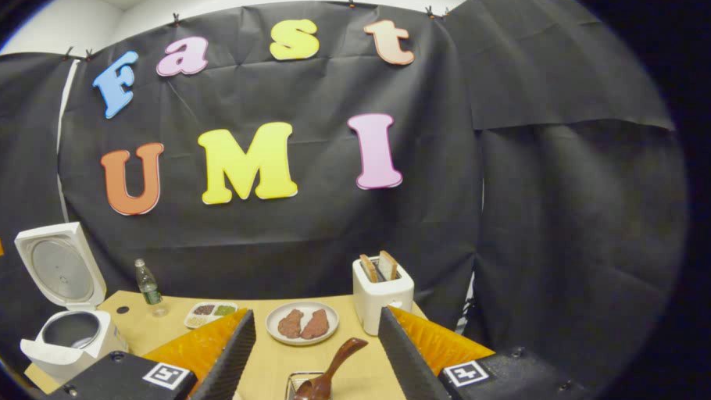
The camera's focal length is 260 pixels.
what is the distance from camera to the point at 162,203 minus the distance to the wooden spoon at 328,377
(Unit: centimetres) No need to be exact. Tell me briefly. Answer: 42 centimeters more distance.
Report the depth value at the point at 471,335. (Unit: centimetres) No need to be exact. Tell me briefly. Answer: The depth is 89 centimeters.
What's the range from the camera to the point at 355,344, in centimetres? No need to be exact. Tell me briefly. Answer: 31 centimeters or so.
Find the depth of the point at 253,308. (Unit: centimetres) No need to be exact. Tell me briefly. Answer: It's about 65 centimeters away.
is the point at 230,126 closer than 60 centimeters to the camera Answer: No
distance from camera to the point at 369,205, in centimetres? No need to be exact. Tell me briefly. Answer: 87 centimeters.
